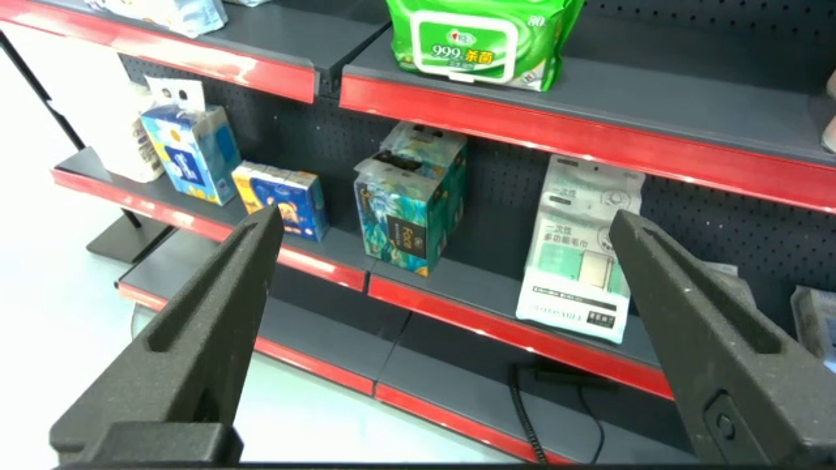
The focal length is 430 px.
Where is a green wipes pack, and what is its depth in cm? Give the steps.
Position in the image: (483, 38)
Edges: (391, 45), (563, 45)
Size in pixels = 563 - 391 = 172 px
Actual size ≈ 18.5 cm
Distance from the camera = focal length · actual size / size in pixels = 430 · 18.5 / 172 = 46.2 cm
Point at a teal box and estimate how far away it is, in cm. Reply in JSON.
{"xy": [412, 196], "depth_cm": 64.6}
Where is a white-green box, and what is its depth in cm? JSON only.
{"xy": [583, 248], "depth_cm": 70.3}
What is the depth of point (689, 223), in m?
0.76
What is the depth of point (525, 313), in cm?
68.7
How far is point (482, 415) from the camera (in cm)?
94.0
